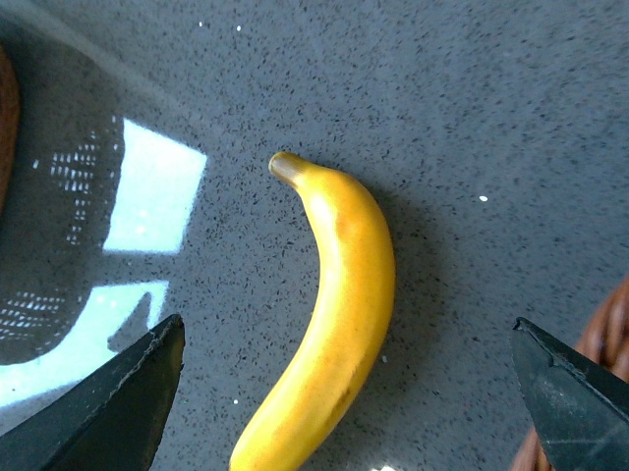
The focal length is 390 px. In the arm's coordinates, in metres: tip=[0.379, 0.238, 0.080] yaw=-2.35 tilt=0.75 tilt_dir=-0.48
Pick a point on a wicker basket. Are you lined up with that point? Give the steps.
Wicker basket: pixel (603, 342)
Going straight down, the gripper lands at: (382, 321)
Error right in the image ≈ 0.083 m
Error up in the image ≈ -0.006 m
Image right, in the arm's axes = (cos(yaw), sin(yaw)) = (cos(-2.35), sin(-2.35)) = (-0.703, -0.711)
Image up, in the arm's axes = (-sin(yaw), cos(yaw)) = (0.711, -0.703)
Move = error right × image right + error up × image up = 0.083 × (-0.703, -0.711) + (-0.006) × (0.711, -0.703) = (-0.063, -0.055) m
Target = tip + move = (0.379, 0.238) + (-0.063, -0.055) = (0.316, 0.183) m
Length of the move = √((-0.063)² + (-0.055)²) = 0.084 m
Lined up (within 0.02 m)? 0.084 ≥ 0.02, so no
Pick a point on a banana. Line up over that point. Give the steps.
Banana: pixel (311, 397)
Going straight down, the gripper lands at: (382, 321)
Error right in the image ≈ -0.035 m
Error up in the image ≈ -0.037 m
Image right, in the arm's axes = (cos(yaw), sin(yaw)) = (cos(-2.35), sin(-2.35)) = (-0.703, -0.711)
Image up, in the arm's axes = (-sin(yaw), cos(yaw)) = (0.711, -0.703)
Move = error right × image right + error up × image up = -0.035 × (-0.703, -0.711) + (-0.037) × (0.711, -0.703) = (-0.002, 0.051) m
Target = tip + move = (0.379, 0.238) + (-0.002, 0.051) = (0.377, 0.289) m
Length of the move = √((-0.002)² + 0.051²) = 0.051 m
Lined up already (within 0.02 m)? 0.051 ≥ 0.02, so no
